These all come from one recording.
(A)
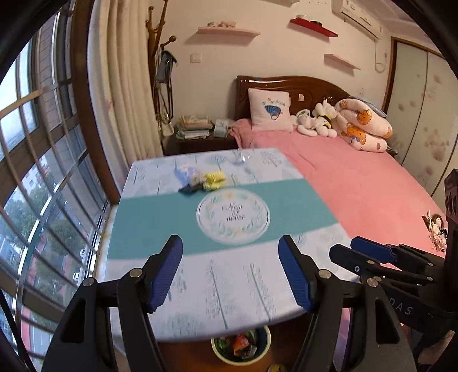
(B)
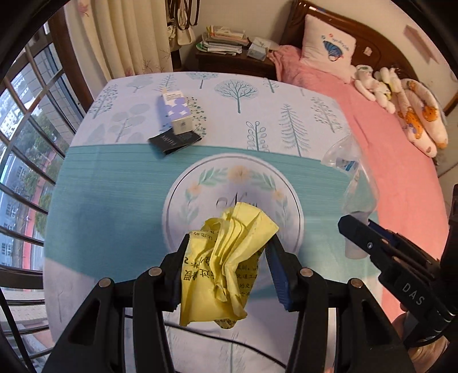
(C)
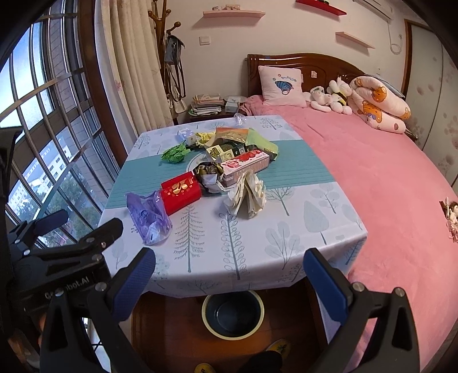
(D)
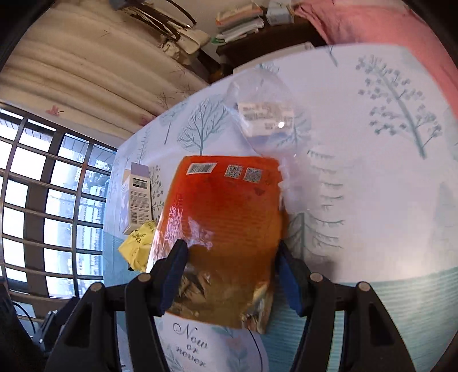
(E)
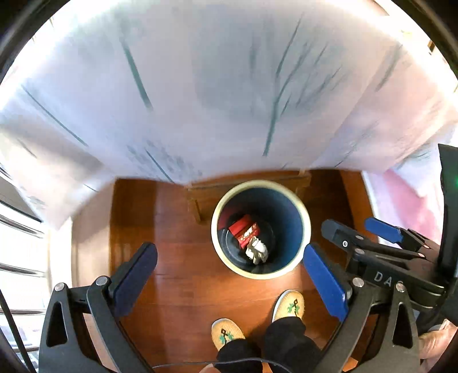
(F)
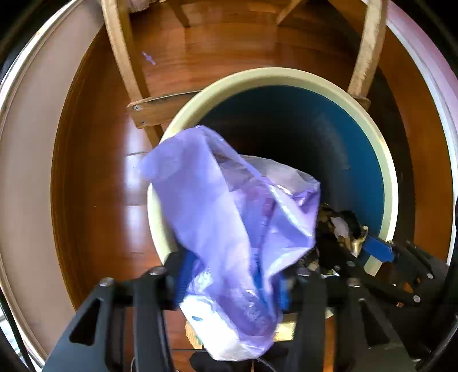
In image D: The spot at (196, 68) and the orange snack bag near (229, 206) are 0.95 m apart.
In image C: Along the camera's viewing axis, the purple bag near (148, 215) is 0.35 m out.
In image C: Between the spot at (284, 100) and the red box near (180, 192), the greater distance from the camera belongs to the spot at (284, 100).
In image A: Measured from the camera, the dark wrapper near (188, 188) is 0.55 m away.
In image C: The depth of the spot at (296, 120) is 1.01 m.
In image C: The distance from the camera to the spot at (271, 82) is 1.14 m.
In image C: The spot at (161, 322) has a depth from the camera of 0.73 m.
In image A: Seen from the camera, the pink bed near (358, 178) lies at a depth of 0.93 m.
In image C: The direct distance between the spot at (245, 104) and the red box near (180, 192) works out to 1.18 m.
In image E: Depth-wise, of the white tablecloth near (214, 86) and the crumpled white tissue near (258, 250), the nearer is the white tablecloth.
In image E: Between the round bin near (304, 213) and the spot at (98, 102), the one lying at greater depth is the round bin near (304, 213).
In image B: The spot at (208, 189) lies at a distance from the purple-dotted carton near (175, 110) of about 0.14 m.
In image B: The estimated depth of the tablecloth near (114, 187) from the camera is 0.24 m.
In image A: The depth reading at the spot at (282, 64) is 1.27 m.
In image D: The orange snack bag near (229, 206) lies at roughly 0.12 m from the camera.
